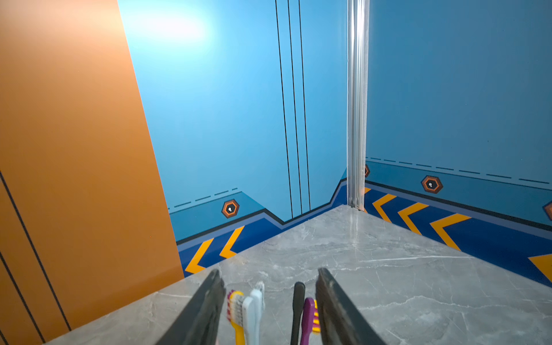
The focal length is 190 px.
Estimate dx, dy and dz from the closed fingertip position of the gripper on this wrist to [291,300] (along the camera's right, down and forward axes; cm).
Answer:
(4.0, 17.6, 26.2)

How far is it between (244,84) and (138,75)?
21.0 centimetres

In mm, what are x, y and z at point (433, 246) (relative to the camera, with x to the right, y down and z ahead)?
(381, 168, 450)

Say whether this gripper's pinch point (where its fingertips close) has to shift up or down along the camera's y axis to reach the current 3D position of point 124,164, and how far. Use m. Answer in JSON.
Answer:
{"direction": "up", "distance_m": 0.059}

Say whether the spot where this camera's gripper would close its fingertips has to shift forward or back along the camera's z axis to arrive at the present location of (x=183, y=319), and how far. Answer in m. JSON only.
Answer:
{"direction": "back", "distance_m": 0.031}

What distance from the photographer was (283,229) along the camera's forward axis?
0.589 m

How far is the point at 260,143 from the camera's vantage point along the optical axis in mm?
505

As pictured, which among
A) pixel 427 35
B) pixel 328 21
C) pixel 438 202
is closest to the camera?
pixel 427 35

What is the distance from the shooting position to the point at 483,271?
14.68 inches

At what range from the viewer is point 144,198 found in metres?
0.388

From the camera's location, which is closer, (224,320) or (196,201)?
(224,320)

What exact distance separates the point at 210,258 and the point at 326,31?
66.0cm

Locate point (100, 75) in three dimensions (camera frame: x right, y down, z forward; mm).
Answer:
(-286, -148, 325)

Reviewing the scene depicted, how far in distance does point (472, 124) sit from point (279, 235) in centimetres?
51.4

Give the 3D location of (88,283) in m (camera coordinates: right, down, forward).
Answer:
(-0.342, 0.201, 0.363)

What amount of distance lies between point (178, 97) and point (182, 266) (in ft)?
1.159

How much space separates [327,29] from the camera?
1.813 feet

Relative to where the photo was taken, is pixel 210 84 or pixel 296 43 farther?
pixel 296 43

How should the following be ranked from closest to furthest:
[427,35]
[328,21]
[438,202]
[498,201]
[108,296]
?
[108,296] < [498,201] < [427,35] < [438,202] < [328,21]

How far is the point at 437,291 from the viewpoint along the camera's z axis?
0.345 m

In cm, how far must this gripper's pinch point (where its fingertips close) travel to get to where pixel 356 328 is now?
4.4

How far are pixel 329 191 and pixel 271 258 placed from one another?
12.30 inches

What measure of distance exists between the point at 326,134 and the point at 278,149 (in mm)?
183

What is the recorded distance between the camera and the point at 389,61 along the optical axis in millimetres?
542

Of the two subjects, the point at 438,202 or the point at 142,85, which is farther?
the point at 438,202

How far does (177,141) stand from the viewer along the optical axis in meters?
0.404

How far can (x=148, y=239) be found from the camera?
0.403 m
